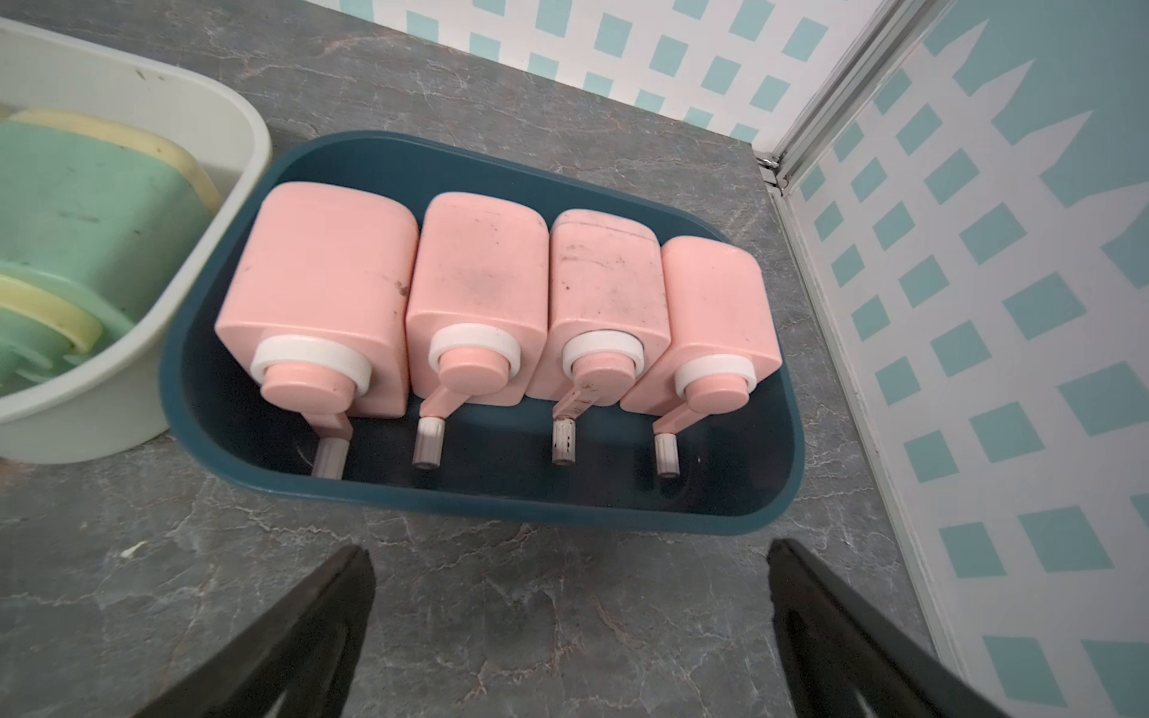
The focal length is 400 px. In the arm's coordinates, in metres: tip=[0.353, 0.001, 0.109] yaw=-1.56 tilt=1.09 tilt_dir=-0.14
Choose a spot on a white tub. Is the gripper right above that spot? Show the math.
White tub: pixel (93, 412)
Spot straight below the gripper: (505, 608)
Error right in the image ≈ -0.148 m
Error up in the image ≈ 0.045 m
Image right, in the arm's axes = (cos(yaw), sin(yaw)) = (cos(-1.56), sin(-1.56)) = (0.011, -1.000)
Image up, in the arm's axes = (-sin(yaw), cos(yaw)) = (1.000, 0.011)
Move = error right · image right + error up · image up = -0.148 · (0.011, -1.000) + 0.045 · (1.000, 0.011) = (0.043, 0.148) m
Goal = tip + move = (0.353, 0.001) + (0.043, 0.148) = (0.396, 0.149) m
Length of the move = √(0.043² + 0.148²) = 0.154 m
Lined up (within 0.02 m)? 0.154 ≥ 0.02, so no
